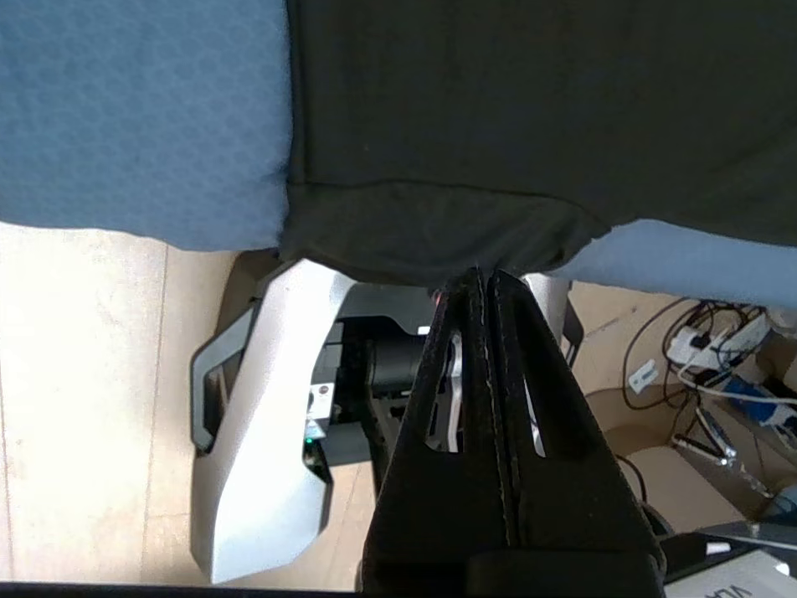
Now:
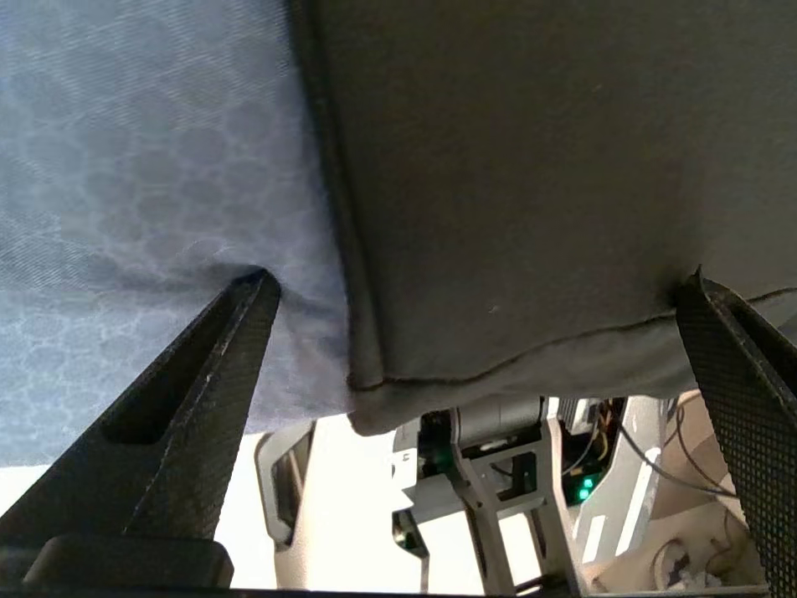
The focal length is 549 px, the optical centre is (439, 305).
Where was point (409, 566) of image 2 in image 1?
[315, 487]
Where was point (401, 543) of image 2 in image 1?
[310, 466]
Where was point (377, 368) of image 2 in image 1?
[302, 172]
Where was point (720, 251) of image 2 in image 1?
[498, 154]
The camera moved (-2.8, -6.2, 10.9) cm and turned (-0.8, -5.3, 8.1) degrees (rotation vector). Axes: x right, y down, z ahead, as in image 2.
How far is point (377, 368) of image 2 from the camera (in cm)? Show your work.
Match in image 1: (302, 172)
Lens distortion: small
With the camera's turn undone = (302, 172) rotated by (0.8, 5.3, -8.1) degrees = (337, 183)
Disparity in y = 183 - 368 = -185 px
Pixels from centre = 183 - 305 = -122 px
Depth = (focal length · move down - pixels from centre · move ahead) / disparity = (549 · (-6.2) - (-122) · 10.9) / (-185) = (-3403.8 - (-1329.8)) / (-185) = -2074 / (-185) = 11.2 cm
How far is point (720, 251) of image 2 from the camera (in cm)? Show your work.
Match in image 1: (498, 154)
Lens distortion: small
With the camera's turn undone = (498, 154) rotated by (0.8, 5.3, -8.1) degrees = (527, 133)
Disparity in x = 527 - 720 = -193 px
Pixels from centre = 527 - 439 = 88 px
Depth = (focal length · move right - pixels from centre · move ahead) / disparity = (549 · (-2.8) - 88 · 10.9) / (-193) = (-1537.2 - 959.2) / (-193) = -2496.4 / (-193) = 12.9 cm
